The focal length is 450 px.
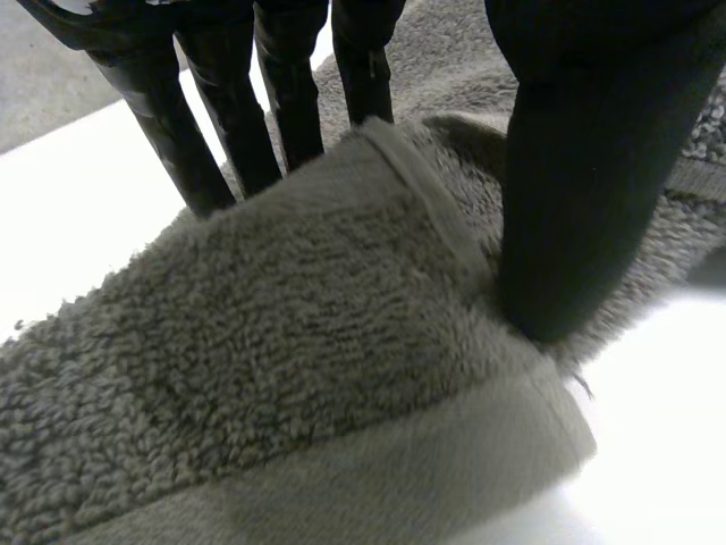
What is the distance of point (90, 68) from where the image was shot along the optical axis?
1.830ft

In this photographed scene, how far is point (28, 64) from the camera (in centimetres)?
52.0

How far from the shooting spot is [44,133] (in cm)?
55.0

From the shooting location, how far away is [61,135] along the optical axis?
1.738 ft

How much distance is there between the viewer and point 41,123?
545mm

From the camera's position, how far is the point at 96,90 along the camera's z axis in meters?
0.57

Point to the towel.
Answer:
(285,342)
